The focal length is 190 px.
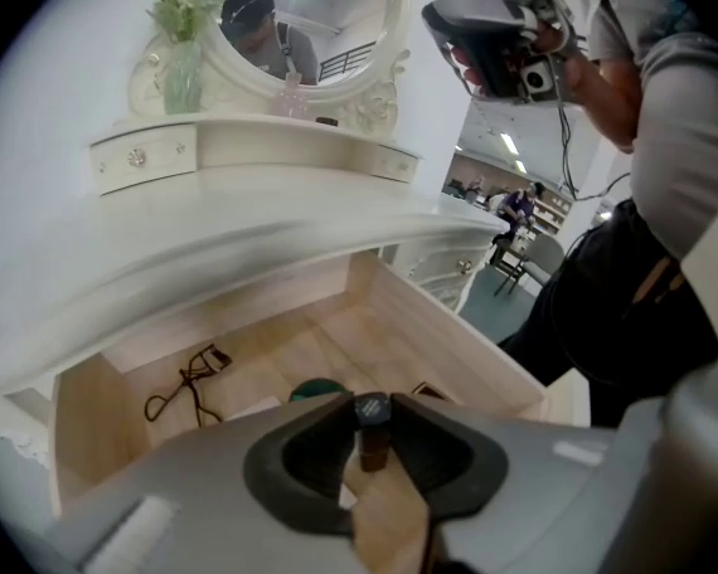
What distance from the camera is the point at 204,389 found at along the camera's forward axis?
131 millimetres

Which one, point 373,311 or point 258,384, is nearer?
point 258,384

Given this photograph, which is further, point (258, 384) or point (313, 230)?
point (258, 384)

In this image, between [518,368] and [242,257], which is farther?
[518,368]

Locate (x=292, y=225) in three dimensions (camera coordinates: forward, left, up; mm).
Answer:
(112, 41, 38)

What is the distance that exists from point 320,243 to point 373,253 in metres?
0.105

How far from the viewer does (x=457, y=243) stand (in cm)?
31.5

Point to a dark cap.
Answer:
(373, 409)

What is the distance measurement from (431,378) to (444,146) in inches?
37.36

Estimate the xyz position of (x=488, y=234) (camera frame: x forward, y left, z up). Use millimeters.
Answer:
(348, -270, 115)

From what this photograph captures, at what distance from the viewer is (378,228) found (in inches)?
6.44

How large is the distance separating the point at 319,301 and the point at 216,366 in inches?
5.62

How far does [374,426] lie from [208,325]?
18.0cm

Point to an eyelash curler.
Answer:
(187, 382)

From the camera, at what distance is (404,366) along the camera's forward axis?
0.196 m

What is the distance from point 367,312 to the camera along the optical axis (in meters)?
0.247

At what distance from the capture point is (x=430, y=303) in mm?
180

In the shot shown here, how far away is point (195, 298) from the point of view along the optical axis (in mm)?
91

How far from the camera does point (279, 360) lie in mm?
175
